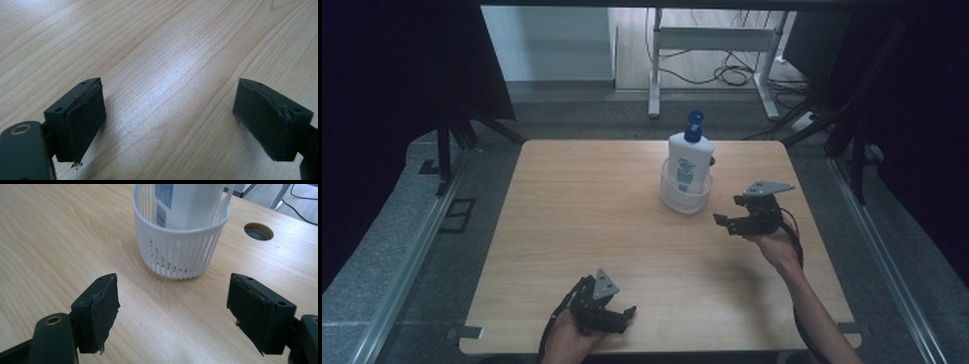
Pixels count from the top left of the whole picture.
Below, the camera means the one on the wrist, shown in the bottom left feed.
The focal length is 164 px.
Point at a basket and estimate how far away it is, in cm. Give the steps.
Location: (180, 255)
Opposite edges: (137, 231), (221, 231)
Size in the image = 221 - 137 = 84 px
Actual size ~ 8.7 cm
Distance = focal length * actual size / size in the image = 164 * 8.7 / 84 = 17.0 cm
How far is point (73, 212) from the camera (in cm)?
31.9
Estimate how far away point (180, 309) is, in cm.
19.9
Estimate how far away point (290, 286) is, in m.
0.22
